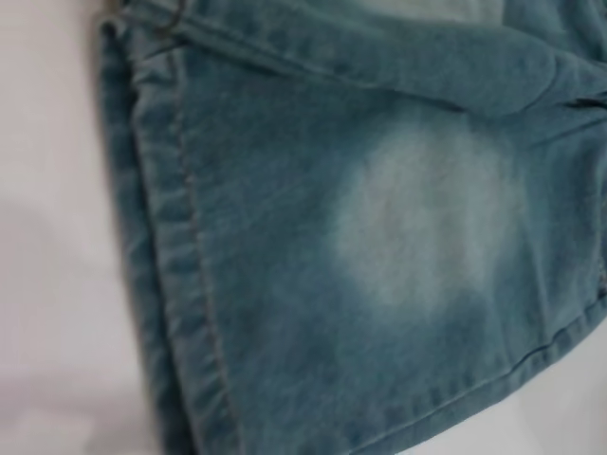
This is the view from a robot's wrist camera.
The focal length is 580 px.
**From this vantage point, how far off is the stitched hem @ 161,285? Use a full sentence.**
The stitched hem @ 161,285 lies at roughly 19 cm from the camera.

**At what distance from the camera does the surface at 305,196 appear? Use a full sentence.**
The surface at 305,196 appears at a camera distance of 23 cm.

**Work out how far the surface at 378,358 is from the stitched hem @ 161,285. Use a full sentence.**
Between the surface at 378,358 and the stitched hem @ 161,285, the distance is 12 cm.

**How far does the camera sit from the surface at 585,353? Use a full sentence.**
Looking through the camera, the surface at 585,353 is about 44 cm away.

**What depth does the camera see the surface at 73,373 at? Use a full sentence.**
From the viewpoint of this photo, the surface at 73,373 is 17 cm away.

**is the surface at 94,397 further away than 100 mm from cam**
Yep.

